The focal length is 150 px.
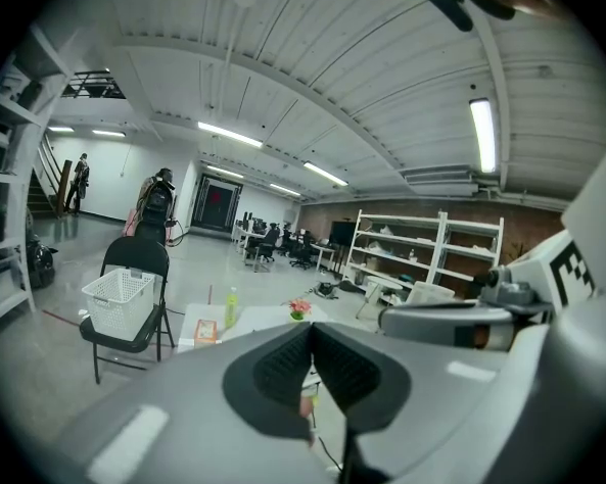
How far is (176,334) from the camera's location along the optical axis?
0.96 meters

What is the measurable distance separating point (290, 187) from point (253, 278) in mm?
3865

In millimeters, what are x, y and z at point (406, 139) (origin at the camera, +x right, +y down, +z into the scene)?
(1603, -1640, 1889)

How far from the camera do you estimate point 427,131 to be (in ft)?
5.04

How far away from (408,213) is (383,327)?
4071mm

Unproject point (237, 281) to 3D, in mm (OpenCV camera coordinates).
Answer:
(-1105, 658, 2451)

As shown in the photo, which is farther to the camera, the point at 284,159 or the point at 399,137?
the point at 284,159

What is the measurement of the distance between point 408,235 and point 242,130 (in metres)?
4.27

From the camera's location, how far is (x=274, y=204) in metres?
5.55

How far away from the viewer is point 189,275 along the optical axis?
211.5 cm

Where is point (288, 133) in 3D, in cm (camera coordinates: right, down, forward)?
(-29.0, -210.7, 263.9)

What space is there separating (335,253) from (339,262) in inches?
15.23

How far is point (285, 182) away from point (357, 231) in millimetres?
3253

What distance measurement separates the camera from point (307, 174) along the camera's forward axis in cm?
450.0

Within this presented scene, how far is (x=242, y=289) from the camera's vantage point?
2.22 meters

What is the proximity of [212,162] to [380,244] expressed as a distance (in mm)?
5585

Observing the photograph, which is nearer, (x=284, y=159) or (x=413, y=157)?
(x=413, y=157)

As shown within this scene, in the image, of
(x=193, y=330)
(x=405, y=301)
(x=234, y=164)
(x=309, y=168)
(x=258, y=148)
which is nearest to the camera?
(x=193, y=330)

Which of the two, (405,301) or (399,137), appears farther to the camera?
(405,301)

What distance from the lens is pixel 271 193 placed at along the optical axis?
5.49 meters

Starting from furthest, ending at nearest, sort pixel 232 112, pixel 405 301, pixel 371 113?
1. pixel 405 301
2. pixel 232 112
3. pixel 371 113

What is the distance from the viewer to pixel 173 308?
1.25m

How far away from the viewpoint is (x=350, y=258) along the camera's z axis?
3774 mm
